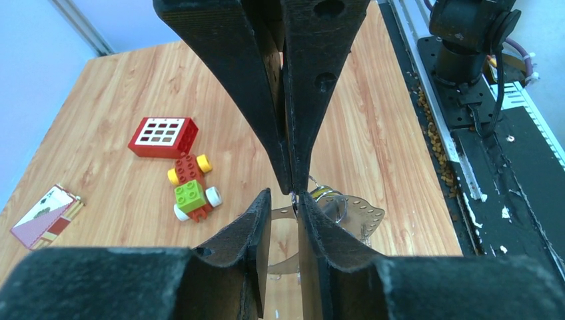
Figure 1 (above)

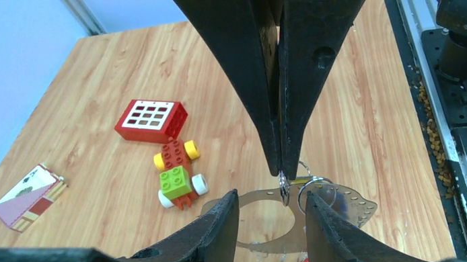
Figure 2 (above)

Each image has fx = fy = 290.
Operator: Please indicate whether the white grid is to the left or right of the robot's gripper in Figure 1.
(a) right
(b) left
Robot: (b)
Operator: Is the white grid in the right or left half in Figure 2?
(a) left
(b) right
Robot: (a)
